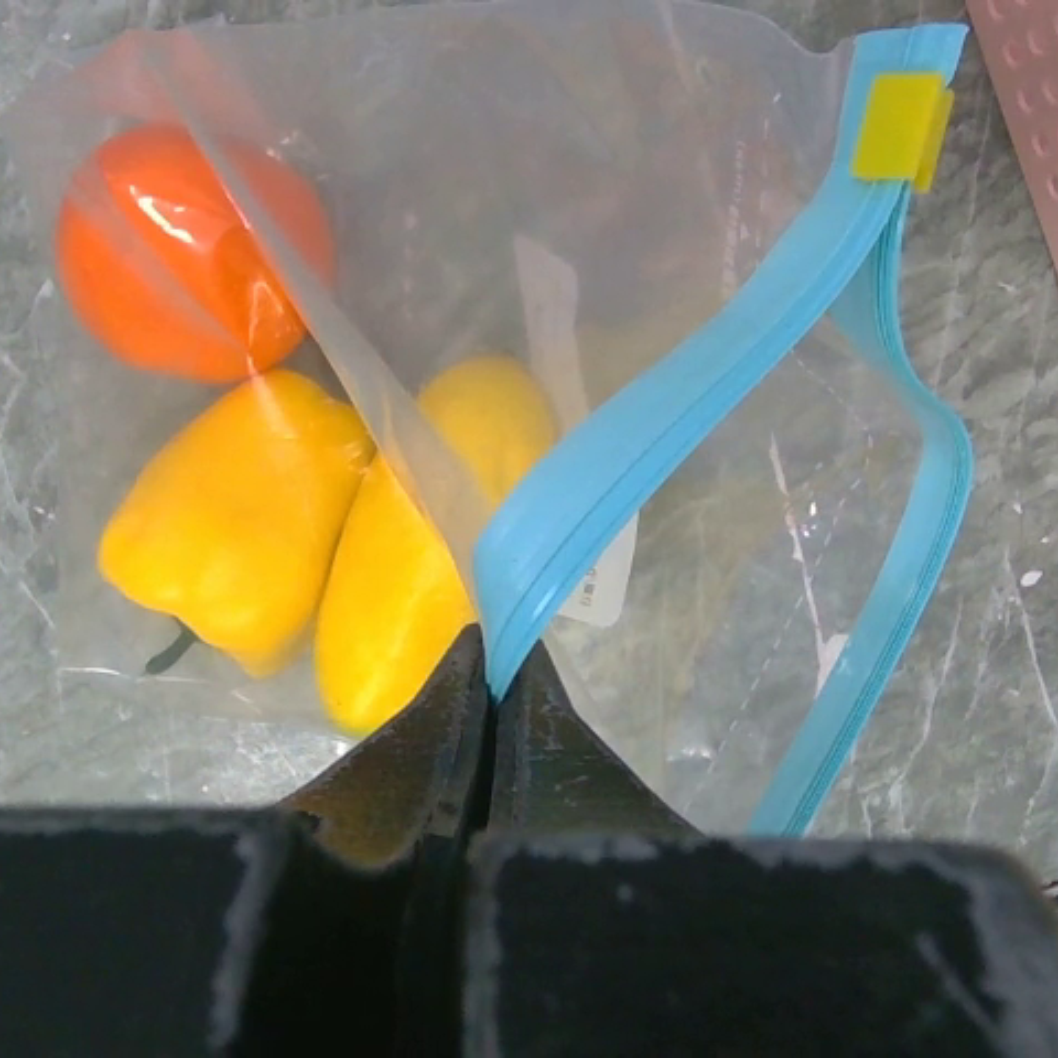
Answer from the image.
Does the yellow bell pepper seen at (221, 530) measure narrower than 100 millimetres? Yes
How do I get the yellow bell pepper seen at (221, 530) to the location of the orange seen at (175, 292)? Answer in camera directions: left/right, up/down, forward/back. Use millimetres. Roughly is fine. Left 10 millimetres, up 65 millimetres and back 8 millimetres
